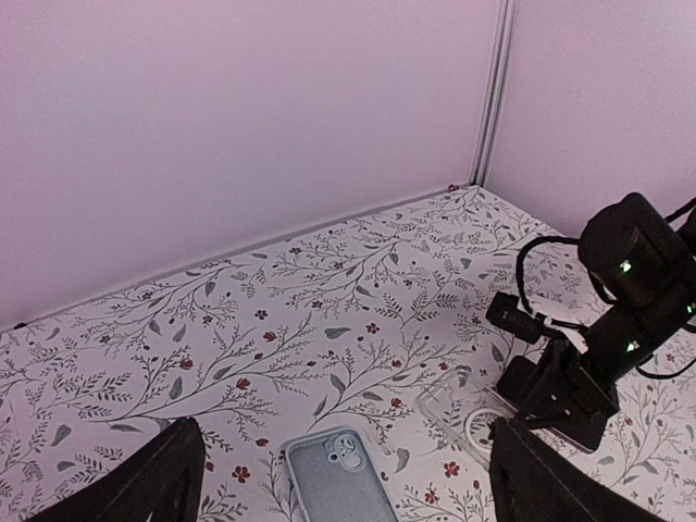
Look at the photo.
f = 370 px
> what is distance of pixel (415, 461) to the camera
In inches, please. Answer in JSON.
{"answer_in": 12.3}
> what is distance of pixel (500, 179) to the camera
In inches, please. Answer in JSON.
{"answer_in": 32.8}
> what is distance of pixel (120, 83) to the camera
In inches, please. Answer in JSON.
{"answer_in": 14.3}
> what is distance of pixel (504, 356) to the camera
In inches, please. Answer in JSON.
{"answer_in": 16.6}
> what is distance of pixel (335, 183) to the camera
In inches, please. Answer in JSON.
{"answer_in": 25.3}
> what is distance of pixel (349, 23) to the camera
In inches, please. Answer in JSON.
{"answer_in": 19.4}
